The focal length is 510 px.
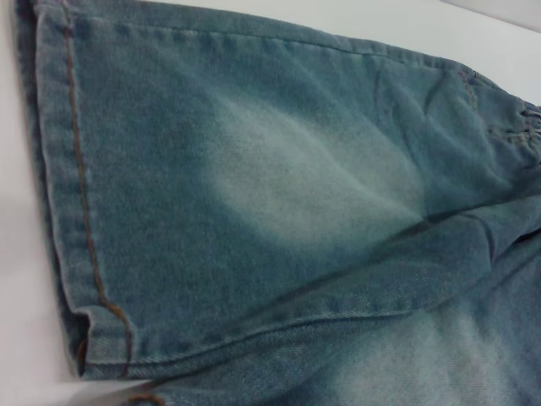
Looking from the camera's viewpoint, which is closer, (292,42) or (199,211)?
(199,211)

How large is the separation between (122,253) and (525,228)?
0.260 metres

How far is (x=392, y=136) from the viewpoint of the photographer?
358 millimetres

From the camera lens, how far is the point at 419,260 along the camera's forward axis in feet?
0.887

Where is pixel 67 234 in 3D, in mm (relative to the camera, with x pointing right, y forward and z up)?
(-76, 199, -11)

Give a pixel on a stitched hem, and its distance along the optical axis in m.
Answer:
[73,211], 0.205 m

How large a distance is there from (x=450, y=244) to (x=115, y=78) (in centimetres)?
19.4

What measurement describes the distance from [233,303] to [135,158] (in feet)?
0.257

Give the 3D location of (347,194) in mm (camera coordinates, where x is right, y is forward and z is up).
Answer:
(47, 295, 6)

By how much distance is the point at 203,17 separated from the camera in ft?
0.987

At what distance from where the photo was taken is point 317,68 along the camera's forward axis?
344 mm

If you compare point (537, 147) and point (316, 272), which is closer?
point (316, 272)

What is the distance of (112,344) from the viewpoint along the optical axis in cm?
18.0

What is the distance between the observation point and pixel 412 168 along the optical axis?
35.4 centimetres

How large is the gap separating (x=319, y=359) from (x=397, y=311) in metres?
0.049

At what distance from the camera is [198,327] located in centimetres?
21.2

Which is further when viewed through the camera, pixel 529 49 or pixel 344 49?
pixel 529 49

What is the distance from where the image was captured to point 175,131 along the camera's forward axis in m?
0.251
